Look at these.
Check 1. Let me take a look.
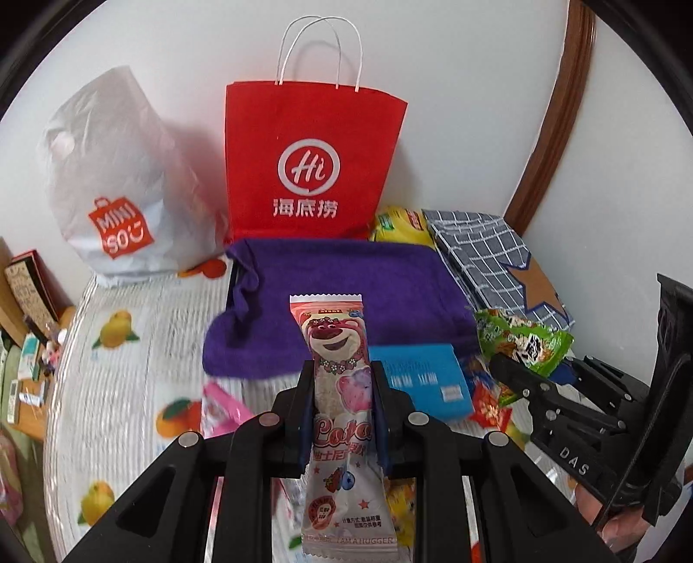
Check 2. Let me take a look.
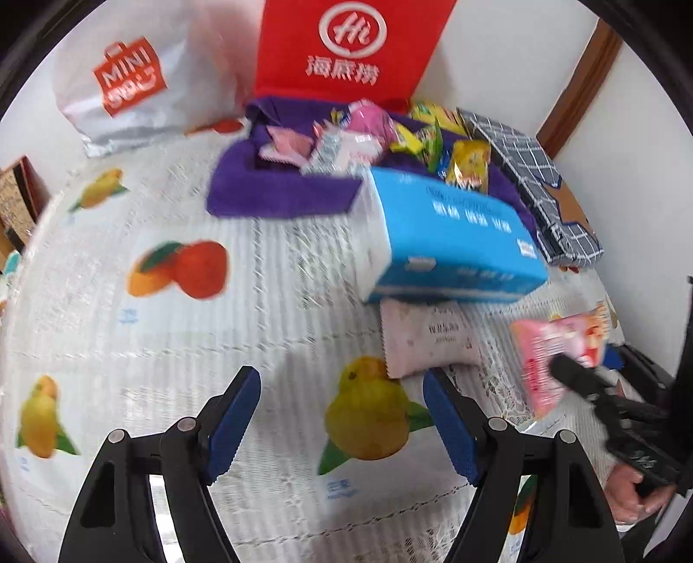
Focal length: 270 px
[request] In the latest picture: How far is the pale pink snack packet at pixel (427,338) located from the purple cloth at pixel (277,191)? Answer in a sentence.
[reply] The pale pink snack packet at pixel (427,338) and the purple cloth at pixel (277,191) sit about 15.0 cm from each other.
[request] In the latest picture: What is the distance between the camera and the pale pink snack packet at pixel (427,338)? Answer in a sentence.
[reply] The distance between the lens and the pale pink snack packet at pixel (427,338) is 16.5 cm.
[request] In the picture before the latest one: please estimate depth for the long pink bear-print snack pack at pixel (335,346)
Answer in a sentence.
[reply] In camera coordinates, the long pink bear-print snack pack at pixel (335,346) has a depth of 11.0 cm.
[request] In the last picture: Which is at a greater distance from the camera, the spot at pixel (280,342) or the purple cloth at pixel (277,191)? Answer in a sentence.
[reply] Of the spot at pixel (280,342) and the purple cloth at pixel (277,191), the camera is farther from the purple cloth at pixel (277,191).
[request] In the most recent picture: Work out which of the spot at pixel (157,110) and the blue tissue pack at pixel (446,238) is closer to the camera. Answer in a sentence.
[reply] Of the spot at pixel (157,110) and the blue tissue pack at pixel (446,238), the shallower in depth is the blue tissue pack at pixel (446,238).
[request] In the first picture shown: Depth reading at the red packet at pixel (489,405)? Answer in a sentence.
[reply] In camera coordinates, the red packet at pixel (489,405) has a depth of 26.5 cm.
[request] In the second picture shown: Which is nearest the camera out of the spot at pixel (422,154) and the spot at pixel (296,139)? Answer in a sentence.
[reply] Checking the spot at pixel (422,154) against the spot at pixel (296,139), the one with less depth is the spot at pixel (296,139).
